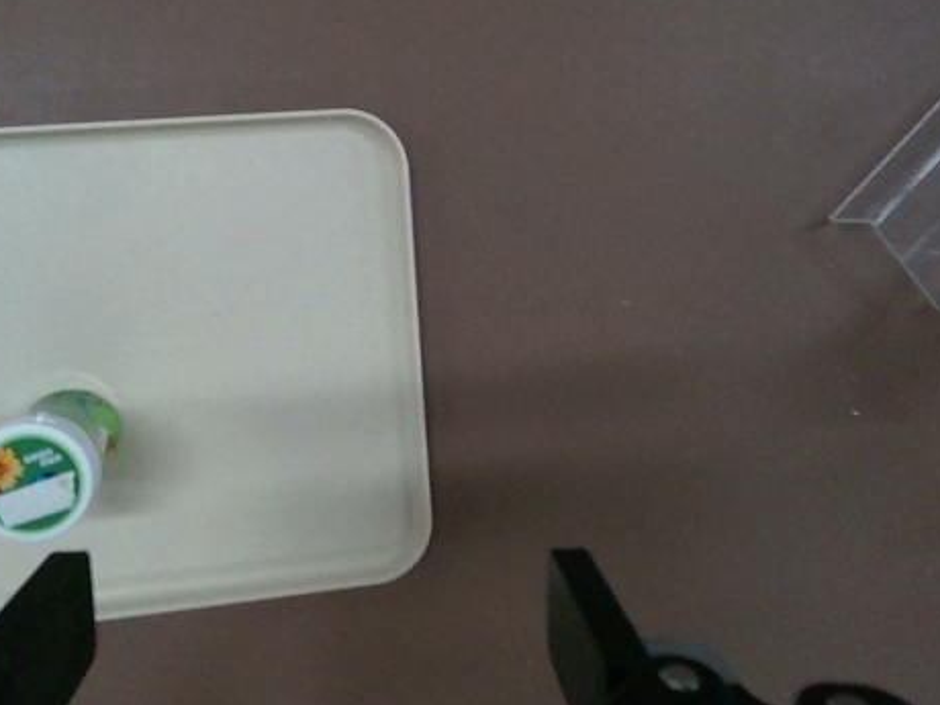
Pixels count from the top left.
depth to the tray at 207,272 - 43.5 cm
gripper lateral delta to the tray at 207,272 - Left 8.3 cm
